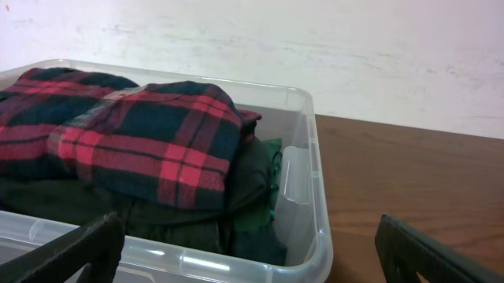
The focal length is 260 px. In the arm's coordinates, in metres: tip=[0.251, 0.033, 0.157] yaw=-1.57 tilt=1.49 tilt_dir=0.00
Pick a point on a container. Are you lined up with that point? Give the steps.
Container: at (156, 262)
Spot straight below the gripper: below the image
Offset right in the image ≈ -0.043 m
Offset up in the image ≈ 0.011 m
Image right, in the arm's axes = (cos(yaw), sin(yaw)) = (cos(-1.57), sin(-1.57)) = (0.001, -1.000)
Image up, in the arm's axes = (-sin(yaw), cos(yaw)) = (1.000, 0.001)
Move = offset right × image right + offset up × image up = -0.043 × (0.001, -1.000) + 0.011 × (1.000, 0.001) = (0.011, 0.043) m
New position = tip + move = (0.251, 0.033) + (0.011, 0.043) = (0.262, 0.076) m
Distance to move = √(0.011² + 0.043²) = 0.044 m
Lined up (within 0.02 m)? 0.044 ≥ 0.02, so no
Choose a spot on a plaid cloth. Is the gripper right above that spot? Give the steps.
Plaid cloth: at (53, 93)
Spot straight below the gripper: below the image
Offset right in the image ≈ -0.177 m
Offset up in the image ≈ 0.151 m
Image right, in the arm's axes = (cos(yaw), sin(yaw)) = (cos(-1.57), sin(-1.57)) = (0.001, -1.000)
Image up, in the arm's axes = (-sin(yaw), cos(yaw)) = (1.000, 0.001)
Move = offset right × image right + offset up × image up = -0.177 × (0.001, -1.000) + 0.151 × (1.000, 0.001) = (0.151, 0.177) m
New position = tip + move = (0.251, 0.033) + (0.151, 0.177) = (0.402, 0.210) m
Distance to move = √(0.151² + 0.177²) = 0.233 m
Lined up (within 0.02 m)? 0.233 ≥ 0.02, so no
